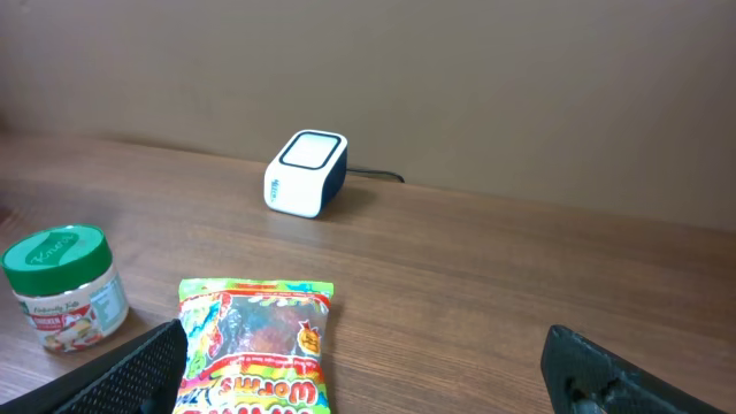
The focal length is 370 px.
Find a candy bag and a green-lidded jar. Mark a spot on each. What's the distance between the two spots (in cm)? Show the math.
Candy bag: pixel (254, 321), depth ≈ 29.1 cm
Green-lidded jar: pixel (62, 275), depth ≈ 27.1 cm
Offset across the image ≈ 14.1 cm
Depth offset = 29.1 − 27.1 = 2.0 cm
Distance = √(offset across the image² + depth offset²) = √(14.1² + 2.0²) = 14.2 cm
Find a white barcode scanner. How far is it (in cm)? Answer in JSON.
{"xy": [305, 171], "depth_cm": 50.0}
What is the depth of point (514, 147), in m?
0.562
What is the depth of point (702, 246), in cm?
48.9
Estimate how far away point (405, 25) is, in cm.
52.5
